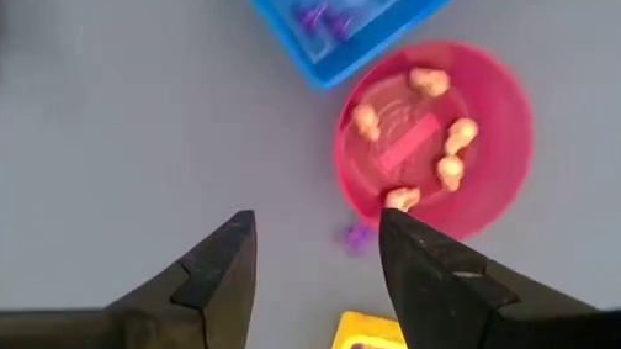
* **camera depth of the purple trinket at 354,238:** 0.287 meters
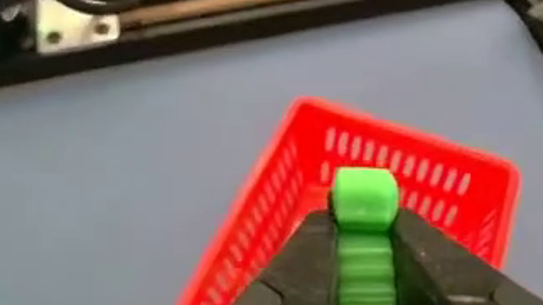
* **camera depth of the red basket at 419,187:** 0.275 meters
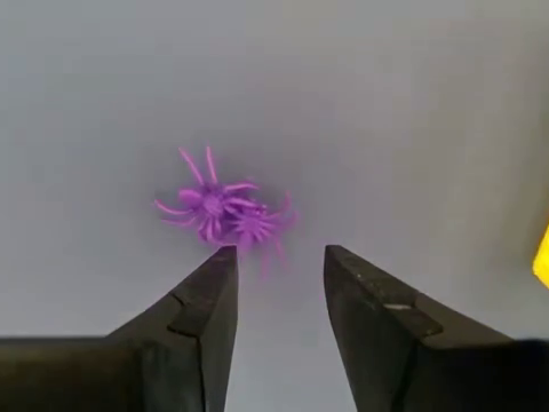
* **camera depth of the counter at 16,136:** 0.102 meters
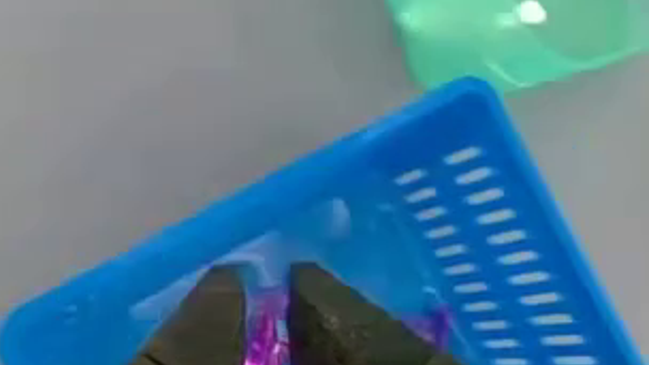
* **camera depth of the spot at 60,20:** 0.221 meters
